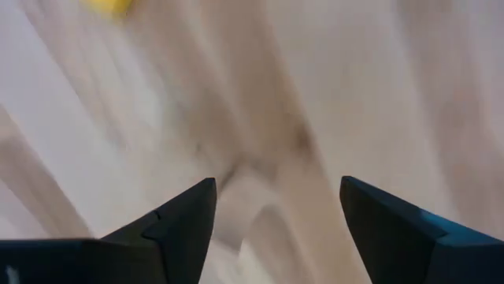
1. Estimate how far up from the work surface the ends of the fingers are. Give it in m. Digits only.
0.076
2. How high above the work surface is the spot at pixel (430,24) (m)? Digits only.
0.000
